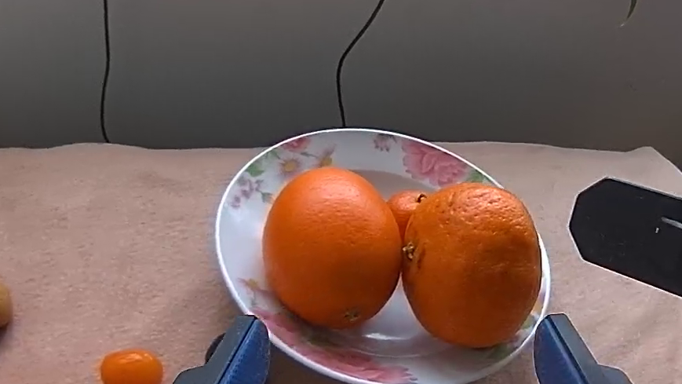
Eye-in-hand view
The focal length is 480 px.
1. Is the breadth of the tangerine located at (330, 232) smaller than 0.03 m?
no
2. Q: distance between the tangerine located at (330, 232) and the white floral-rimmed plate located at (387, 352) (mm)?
64
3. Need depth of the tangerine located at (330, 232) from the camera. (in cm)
19.5
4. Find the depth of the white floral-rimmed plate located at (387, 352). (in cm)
21.4
